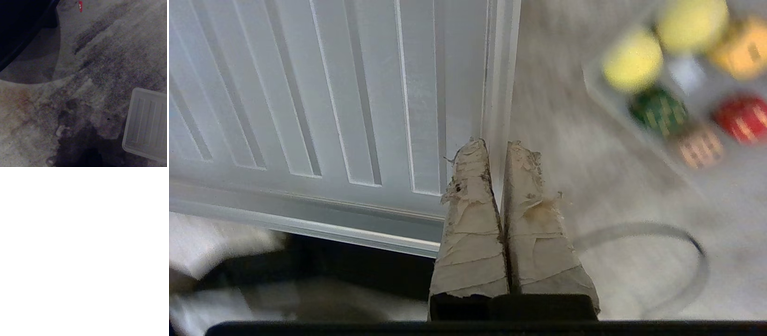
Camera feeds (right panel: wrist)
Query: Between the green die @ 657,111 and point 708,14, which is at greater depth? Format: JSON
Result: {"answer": "green die @ 657,111"}
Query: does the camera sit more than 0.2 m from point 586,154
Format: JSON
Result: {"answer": true}
